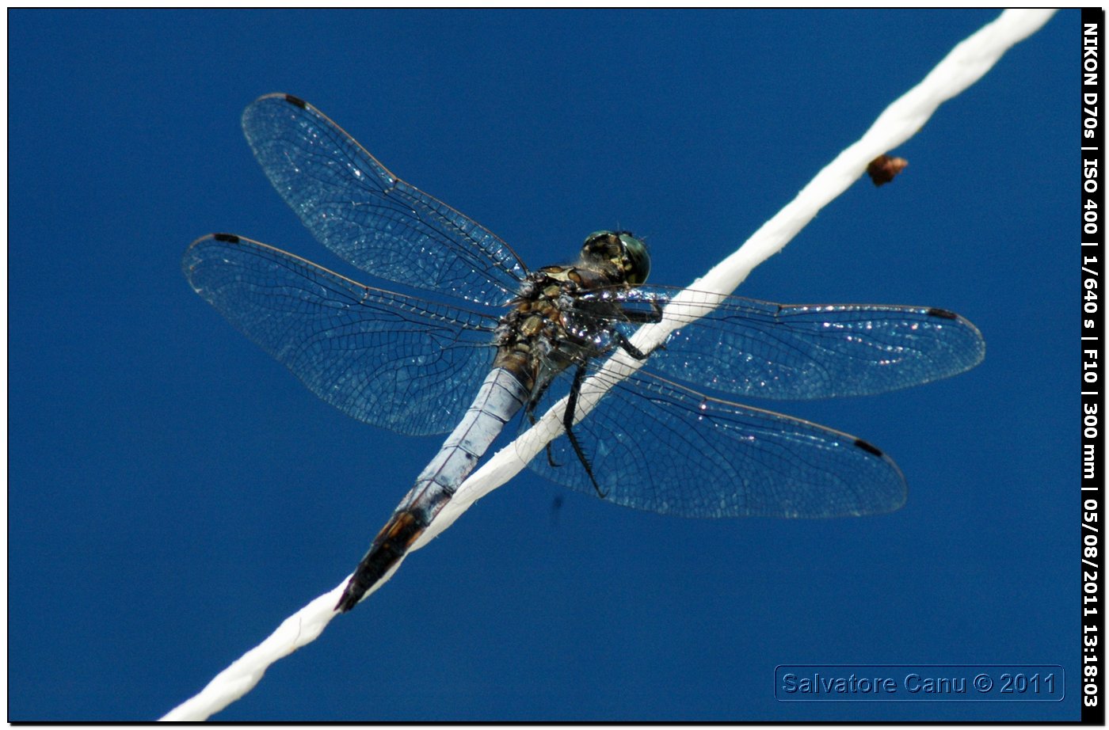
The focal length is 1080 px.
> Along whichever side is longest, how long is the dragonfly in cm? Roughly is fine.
approx. 8 cm
